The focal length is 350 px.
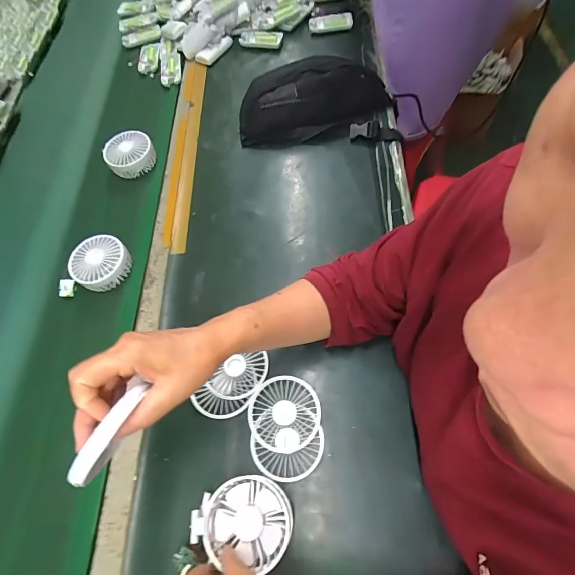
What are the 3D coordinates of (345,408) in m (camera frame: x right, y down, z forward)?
(0.075, 0.155, 0.449)

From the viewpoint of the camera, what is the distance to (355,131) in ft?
2.07

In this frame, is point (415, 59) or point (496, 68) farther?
point (496, 68)

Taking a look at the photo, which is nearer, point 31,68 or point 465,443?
point 465,443

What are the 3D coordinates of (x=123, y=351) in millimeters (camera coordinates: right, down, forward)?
(-127, 50, 271)

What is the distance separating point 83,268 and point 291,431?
39.0cm

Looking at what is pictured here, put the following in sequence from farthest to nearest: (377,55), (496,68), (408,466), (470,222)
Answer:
(496,68) → (377,55) → (408,466) → (470,222)

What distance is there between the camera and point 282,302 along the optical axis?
0.37m

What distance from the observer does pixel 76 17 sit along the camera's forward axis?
90.1cm

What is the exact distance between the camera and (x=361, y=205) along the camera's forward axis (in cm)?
59.4

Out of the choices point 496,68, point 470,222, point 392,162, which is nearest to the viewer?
point 470,222

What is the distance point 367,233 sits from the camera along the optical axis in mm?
580

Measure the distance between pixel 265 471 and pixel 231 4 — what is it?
0.82 meters

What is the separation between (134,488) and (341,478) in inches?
10.04

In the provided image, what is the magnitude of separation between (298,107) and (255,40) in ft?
0.82

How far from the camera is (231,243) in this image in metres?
0.59

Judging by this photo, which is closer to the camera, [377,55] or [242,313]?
[242,313]

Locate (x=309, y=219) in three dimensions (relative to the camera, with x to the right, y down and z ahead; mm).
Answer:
(37, -115, 594)

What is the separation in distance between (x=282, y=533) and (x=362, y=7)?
1.02 meters

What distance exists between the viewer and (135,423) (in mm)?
276

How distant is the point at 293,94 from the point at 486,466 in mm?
613

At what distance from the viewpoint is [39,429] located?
0.60 m

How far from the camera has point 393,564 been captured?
384 millimetres
